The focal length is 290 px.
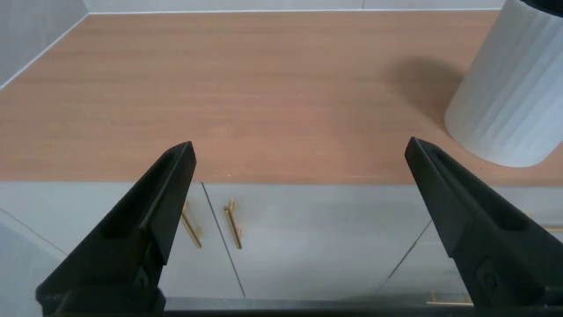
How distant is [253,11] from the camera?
2.688ft

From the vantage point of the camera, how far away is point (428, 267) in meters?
0.74

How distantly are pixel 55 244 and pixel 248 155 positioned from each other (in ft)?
1.79

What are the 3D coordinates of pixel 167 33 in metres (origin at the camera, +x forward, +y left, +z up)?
(0.724, 0.290, 0.330)

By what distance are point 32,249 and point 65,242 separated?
8.5cm

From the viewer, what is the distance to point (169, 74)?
1.966ft

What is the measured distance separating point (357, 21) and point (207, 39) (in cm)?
42.1

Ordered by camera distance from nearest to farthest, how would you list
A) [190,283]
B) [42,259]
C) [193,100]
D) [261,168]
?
[261,168] < [193,100] < [42,259] < [190,283]

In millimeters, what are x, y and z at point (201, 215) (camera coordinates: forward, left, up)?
(524, 146, -99)

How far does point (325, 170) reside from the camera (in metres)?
0.43

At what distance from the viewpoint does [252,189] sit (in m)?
0.44

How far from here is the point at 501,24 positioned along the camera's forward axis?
35.3 cm

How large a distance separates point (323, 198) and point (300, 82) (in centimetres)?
25.5

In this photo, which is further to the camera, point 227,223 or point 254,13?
point 254,13

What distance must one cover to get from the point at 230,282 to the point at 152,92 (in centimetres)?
63.8

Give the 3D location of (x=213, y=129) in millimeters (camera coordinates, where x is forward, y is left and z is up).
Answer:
(488, 115, 57)

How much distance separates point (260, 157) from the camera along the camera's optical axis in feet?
1.46

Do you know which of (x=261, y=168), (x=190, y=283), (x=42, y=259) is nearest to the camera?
(x=261, y=168)

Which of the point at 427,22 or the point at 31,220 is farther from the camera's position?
the point at 427,22

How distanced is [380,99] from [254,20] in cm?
44.2

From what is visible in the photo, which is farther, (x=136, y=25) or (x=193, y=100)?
(x=136, y=25)

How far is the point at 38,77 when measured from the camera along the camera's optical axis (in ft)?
1.97

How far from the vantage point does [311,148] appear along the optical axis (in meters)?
0.46
